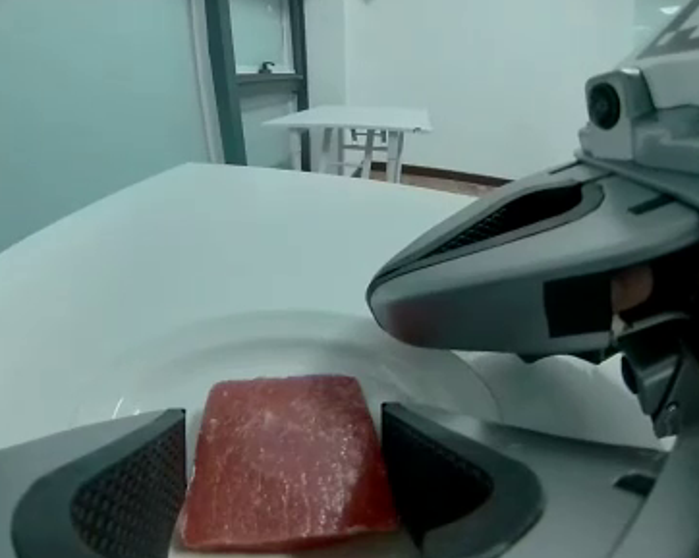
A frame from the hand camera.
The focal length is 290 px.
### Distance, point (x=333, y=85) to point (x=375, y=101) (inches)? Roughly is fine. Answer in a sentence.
Point (x=333, y=85) and point (x=375, y=101) are 27 in apart.

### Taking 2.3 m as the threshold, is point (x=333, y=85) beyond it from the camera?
no

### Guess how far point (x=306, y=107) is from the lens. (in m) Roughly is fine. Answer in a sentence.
The camera sees point (x=306, y=107) at a depth of 1.52 m.

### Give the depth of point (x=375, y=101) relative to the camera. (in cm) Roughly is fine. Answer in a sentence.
The camera is separated from point (x=375, y=101) by 201 cm.

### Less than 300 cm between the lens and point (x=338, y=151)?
yes

